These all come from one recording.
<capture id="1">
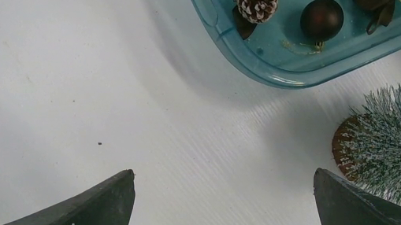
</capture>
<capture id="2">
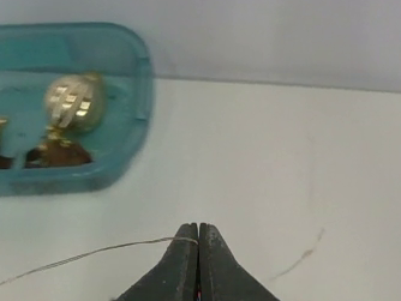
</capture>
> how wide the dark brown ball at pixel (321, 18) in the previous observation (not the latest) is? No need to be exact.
5 cm
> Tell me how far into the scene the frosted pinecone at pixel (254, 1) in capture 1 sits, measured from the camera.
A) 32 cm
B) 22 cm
A
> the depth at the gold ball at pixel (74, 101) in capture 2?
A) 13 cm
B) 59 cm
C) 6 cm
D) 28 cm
B
